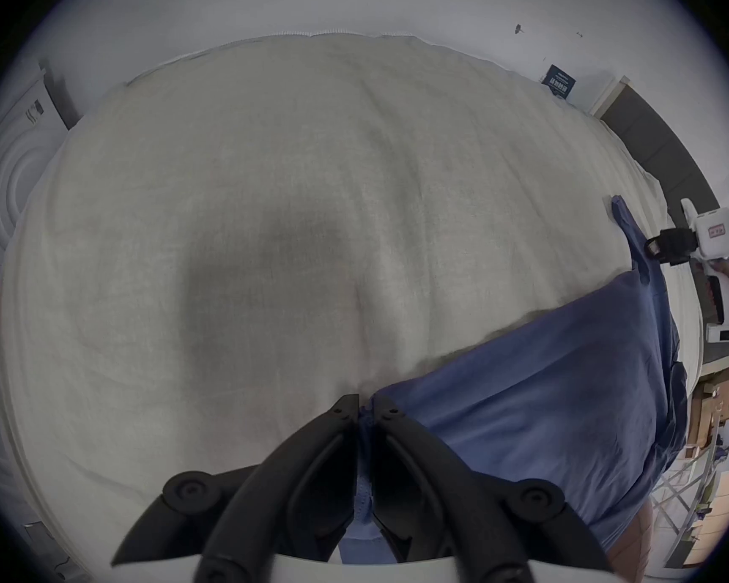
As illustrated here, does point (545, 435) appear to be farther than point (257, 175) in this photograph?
No

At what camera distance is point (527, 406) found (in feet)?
0.389

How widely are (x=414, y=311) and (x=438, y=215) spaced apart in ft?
0.242

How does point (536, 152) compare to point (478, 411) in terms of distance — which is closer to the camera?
point (478, 411)

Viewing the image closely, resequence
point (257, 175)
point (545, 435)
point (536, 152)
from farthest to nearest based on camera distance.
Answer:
point (536, 152) > point (257, 175) > point (545, 435)

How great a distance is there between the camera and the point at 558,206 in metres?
0.191

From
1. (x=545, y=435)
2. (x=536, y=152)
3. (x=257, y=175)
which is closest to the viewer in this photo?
(x=545, y=435)

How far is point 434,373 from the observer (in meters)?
0.123

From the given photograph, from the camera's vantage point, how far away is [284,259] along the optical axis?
135 mm

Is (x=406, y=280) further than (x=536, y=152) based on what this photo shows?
No

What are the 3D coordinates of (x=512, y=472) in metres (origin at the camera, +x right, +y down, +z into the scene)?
(0.094, 0.116, 0.105)

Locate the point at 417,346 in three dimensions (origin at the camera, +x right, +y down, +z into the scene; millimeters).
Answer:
(29, 30, 127)

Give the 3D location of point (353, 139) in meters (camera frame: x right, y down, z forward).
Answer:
(-0.010, -0.129, 0.177)

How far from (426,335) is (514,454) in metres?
0.102

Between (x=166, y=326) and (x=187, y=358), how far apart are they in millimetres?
26

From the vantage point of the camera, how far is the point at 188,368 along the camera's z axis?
4.23 inches

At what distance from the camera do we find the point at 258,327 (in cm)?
12.1

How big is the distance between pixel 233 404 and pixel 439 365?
0.115 meters

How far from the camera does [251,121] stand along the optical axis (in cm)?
17.8

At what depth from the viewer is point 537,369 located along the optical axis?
0.127 meters

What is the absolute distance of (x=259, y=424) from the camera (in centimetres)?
10.5

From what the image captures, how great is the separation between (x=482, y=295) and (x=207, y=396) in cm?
17.5

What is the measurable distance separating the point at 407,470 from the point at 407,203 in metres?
0.154
